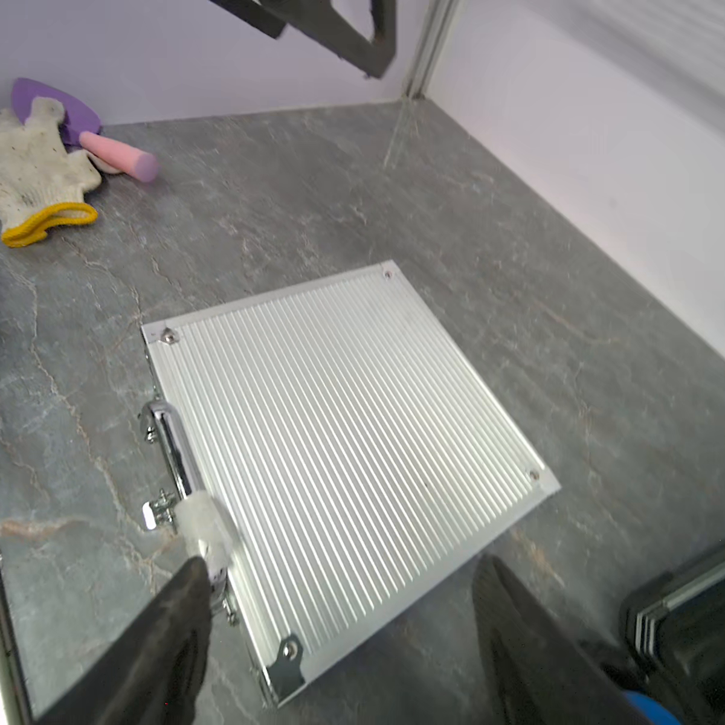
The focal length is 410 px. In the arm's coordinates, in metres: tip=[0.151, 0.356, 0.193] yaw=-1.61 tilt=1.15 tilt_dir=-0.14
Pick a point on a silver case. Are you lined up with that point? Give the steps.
Silver case: at (340, 440)
Going straight down, the gripper lands at: (274, 652)
Gap right in the picture ~ 0.037 m
Gap up in the picture ~ 0.127 m
Picture right, in the arm's axes = (cos(yaw), sin(yaw)) = (cos(-1.61), sin(-1.61)) = (-0.039, -0.999)
Picture up, in the arm's axes = (-sin(yaw), cos(yaw)) = (0.999, -0.039)
Move = gap right * picture right + gap up * picture up = 0.037 * (-0.039, -0.999) + 0.127 * (0.999, -0.039) = (0.125, -0.042) m
Target = tip + move = (0.151, 0.356) + (0.125, -0.042) = (0.276, 0.314) m
Length of the move = sqrt(0.125**2 + (-0.042)**2) = 0.132 m
Lined up (within 0.02 m)? 0.132 >= 0.02, so no
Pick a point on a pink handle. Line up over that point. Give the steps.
Pink handle: at (109, 150)
Going straight down, the gripper lands at: (274, 652)
Gap right in the picture ~ -0.203 m
Gap up in the picture ~ 0.365 m
Picture right, in the arm's axes = (cos(yaw), sin(yaw)) = (cos(-1.61), sin(-1.61)) = (-0.039, -0.999)
Picture up, in the arm's axes = (-sin(yaw), cos(yaw)) = (0.999, -0.039)
Move = gap right * picture right + gap up * picture up = -0.203 * (-0.039, -0.999) + 0.365 * (0.999, -0.039) = (0.373, 0.189) m
Target = tip + move = (0.151, 0.356) + (0.373, 0.189) = (0.524, 0.545) m
Length of the move = sqrt(0.373**2 + 0.189**2) = 0.418 m
Lined up before the move (within 0.02 m)? 0.418 >= 0.02, so no
